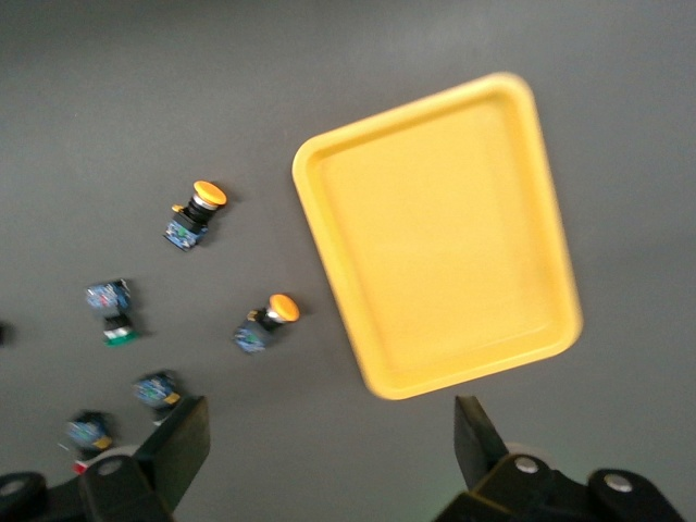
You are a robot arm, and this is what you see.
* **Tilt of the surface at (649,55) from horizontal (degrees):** 0
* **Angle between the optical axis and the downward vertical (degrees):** 15
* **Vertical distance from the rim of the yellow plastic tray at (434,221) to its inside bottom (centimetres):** 3
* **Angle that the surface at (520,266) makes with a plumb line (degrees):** 90
